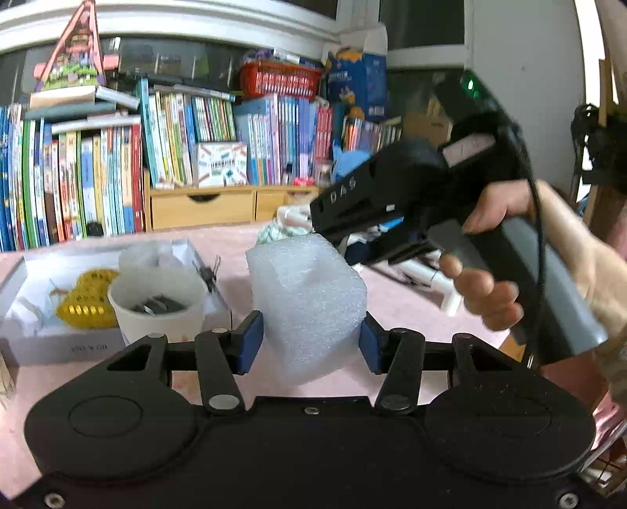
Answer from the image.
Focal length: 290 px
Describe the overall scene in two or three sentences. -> A black gripper is in the foreground above a pink tabletop, with a pale block between its jaws, while a person's hand holds a dark handheld device at the right. A shallow box containing a yellow object and a white cup sits on the left of the table. Rows of books, wooden drawers and a red basket are in the background.
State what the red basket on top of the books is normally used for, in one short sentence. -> It is normally used for holding and storing small items.
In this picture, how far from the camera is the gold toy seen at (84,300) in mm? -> about 235 mm
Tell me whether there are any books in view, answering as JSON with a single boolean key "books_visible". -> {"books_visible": true}
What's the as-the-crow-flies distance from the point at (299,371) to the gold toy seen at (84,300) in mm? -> about 256 mm
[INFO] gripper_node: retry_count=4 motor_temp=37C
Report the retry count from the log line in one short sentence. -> The retry count is 4.
